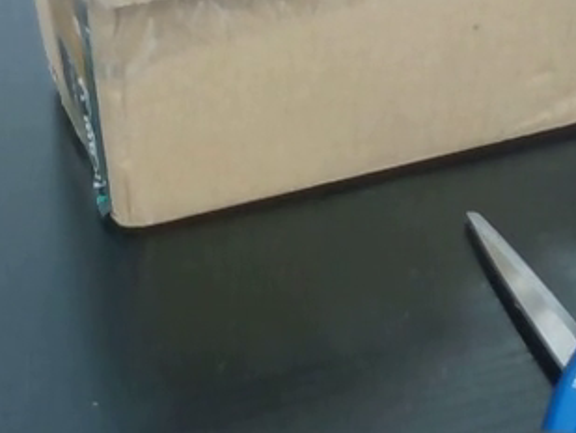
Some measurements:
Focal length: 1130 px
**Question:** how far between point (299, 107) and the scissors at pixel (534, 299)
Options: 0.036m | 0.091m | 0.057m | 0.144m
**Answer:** 0.091m

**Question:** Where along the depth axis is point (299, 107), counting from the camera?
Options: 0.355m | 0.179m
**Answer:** 0.355m

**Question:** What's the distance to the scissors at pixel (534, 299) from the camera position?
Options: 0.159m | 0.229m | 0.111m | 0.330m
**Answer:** 0.330m

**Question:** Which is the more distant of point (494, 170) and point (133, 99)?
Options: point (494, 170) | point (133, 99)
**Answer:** point (494, 170)

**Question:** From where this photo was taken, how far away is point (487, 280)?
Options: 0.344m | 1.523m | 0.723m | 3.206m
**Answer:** 0.344m

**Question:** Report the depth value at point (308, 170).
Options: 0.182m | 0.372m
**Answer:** 0.372m

